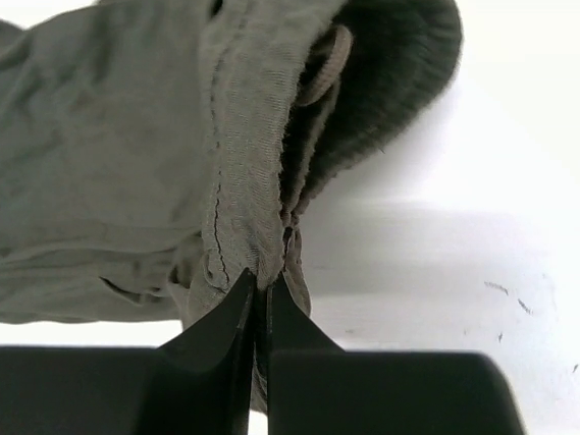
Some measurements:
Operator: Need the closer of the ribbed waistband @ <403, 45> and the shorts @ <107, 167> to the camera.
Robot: ribbed waistband
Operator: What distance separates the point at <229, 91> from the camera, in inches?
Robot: 5.7
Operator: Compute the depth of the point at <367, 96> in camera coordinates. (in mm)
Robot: 226
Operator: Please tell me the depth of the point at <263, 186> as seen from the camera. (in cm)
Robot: 13.7
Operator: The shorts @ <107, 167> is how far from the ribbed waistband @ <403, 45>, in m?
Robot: 0.210
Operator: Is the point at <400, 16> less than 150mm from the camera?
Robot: No.
